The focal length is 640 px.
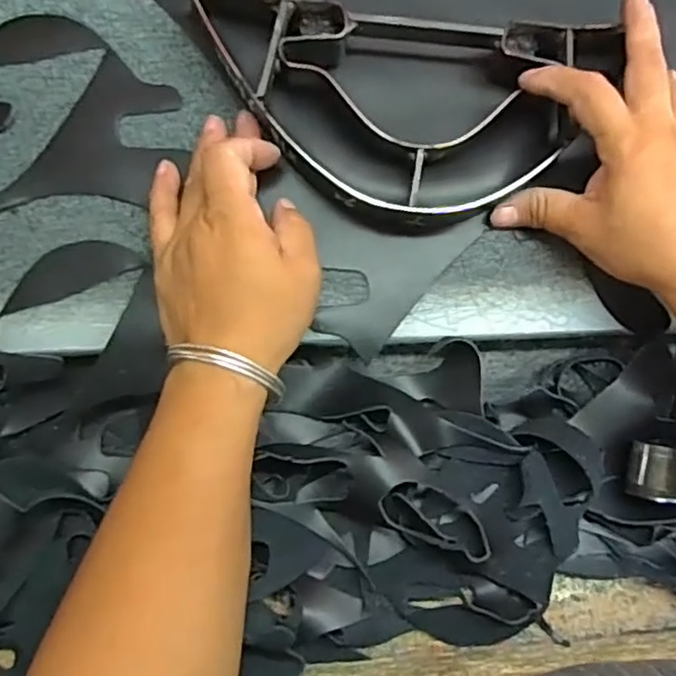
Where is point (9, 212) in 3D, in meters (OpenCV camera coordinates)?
(-0.188, -0.072, 0.377)

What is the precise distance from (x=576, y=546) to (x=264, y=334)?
232 millimetres

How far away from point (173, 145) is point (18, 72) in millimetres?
99

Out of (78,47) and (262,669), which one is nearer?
(262,669)

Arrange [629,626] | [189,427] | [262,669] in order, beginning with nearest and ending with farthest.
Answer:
[189,427] → [262,669] → [629,626]

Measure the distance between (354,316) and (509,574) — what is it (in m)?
0.180

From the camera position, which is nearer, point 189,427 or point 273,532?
point 189,427

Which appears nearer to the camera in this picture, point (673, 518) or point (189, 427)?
point (189, 427)

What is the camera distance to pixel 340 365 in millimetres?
407

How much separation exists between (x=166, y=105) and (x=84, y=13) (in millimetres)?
72

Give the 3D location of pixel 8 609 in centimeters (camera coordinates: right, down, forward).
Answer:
(-18.3, 15.1, 35.6)

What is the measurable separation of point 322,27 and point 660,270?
0.767 feet

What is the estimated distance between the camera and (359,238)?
0.390 m

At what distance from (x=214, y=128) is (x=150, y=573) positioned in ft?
0.806

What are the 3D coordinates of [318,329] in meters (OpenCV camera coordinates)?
(-0.011, -0.005, 0.380)

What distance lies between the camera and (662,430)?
39.0cm

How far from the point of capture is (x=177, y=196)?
37.2 cm

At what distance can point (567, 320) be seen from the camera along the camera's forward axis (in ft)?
1.280

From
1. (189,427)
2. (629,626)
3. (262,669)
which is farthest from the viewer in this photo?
(629,626)

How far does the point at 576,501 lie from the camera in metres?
0.377

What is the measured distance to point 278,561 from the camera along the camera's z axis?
0.364 meters

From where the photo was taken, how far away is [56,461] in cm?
38.7

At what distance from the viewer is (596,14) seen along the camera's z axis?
0.389m
